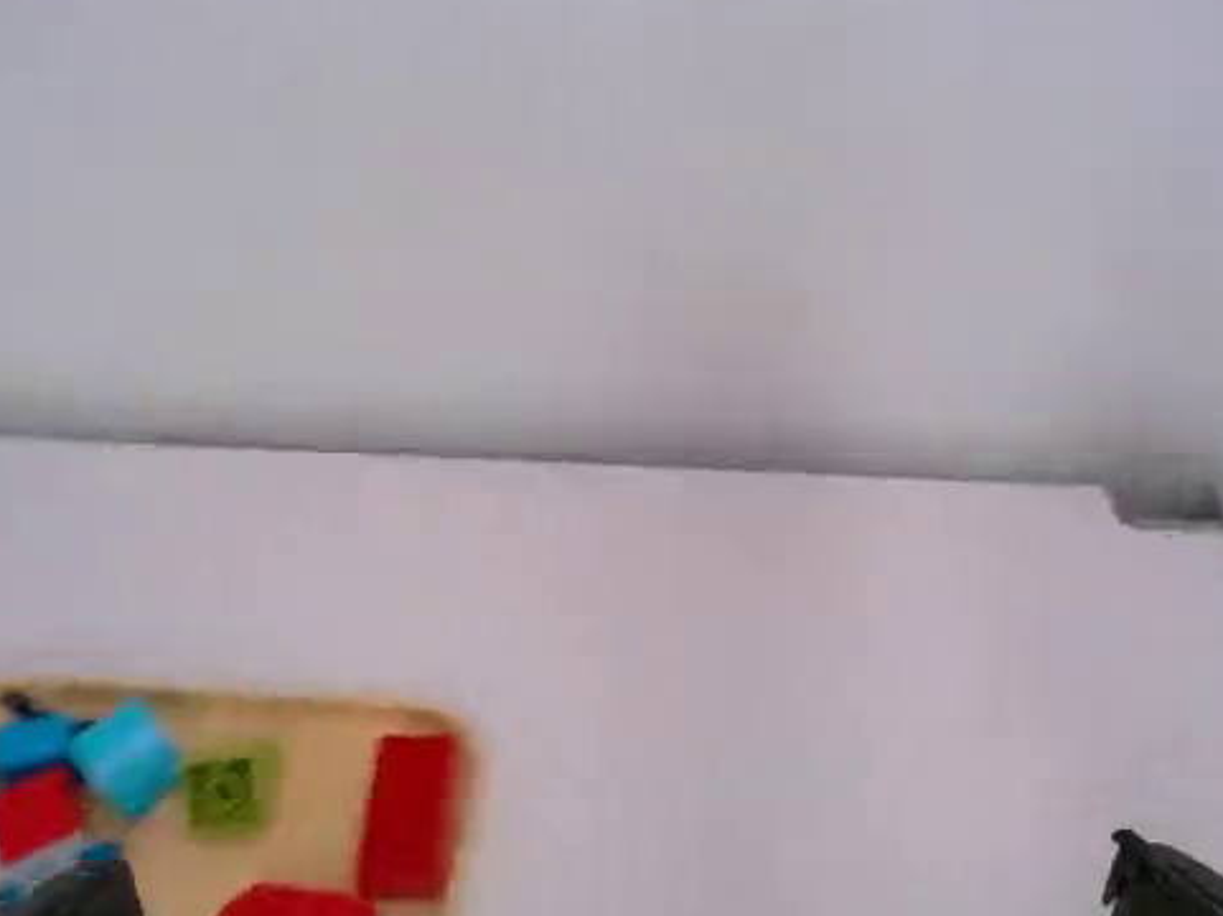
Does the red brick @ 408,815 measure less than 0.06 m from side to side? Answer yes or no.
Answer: yes
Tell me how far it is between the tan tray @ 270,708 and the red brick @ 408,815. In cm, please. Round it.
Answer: 10 cm
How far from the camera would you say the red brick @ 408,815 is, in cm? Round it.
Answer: 40 cm
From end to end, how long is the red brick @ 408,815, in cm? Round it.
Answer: 7 cm
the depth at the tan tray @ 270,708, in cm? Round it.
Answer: 46 cm
